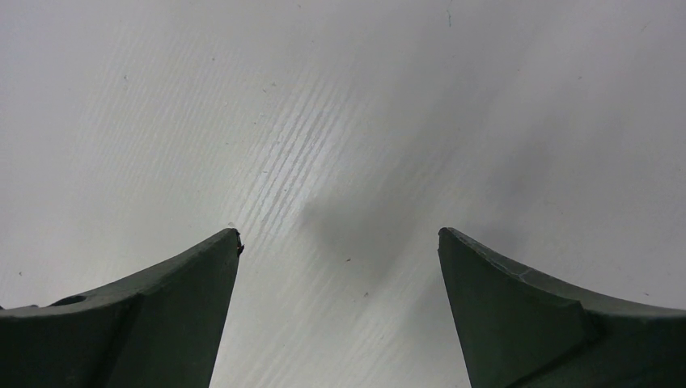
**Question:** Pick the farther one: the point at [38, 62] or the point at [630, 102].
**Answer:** The point at [38, 62].

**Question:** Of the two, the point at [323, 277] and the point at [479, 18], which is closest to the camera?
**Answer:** The point at [479, 18].

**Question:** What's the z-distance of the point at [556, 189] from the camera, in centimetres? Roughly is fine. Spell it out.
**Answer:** Sixteen centimetres.

